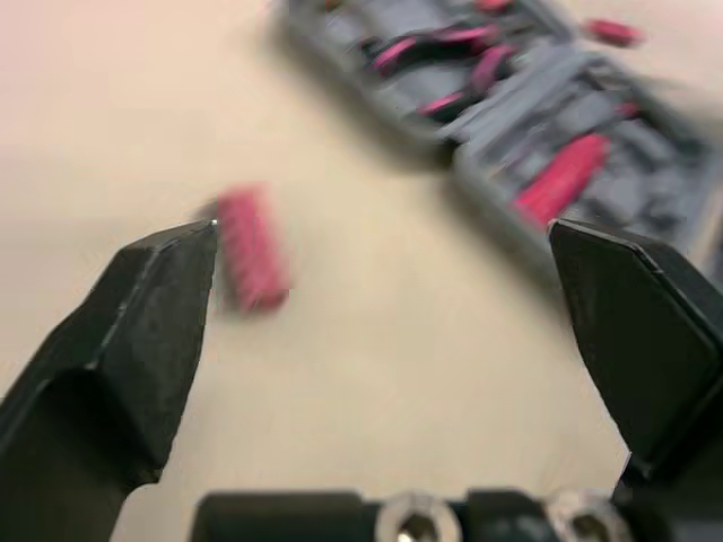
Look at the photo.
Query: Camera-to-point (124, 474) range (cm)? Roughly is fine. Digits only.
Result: 6
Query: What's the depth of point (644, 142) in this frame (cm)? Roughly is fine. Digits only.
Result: 28
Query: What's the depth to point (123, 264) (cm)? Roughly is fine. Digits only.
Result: 7
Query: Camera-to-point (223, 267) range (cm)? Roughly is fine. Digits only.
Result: 18
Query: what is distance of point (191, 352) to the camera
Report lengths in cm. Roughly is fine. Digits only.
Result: 8
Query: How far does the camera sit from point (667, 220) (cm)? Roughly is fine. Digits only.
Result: 25
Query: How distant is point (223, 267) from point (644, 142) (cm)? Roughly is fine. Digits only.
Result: 27
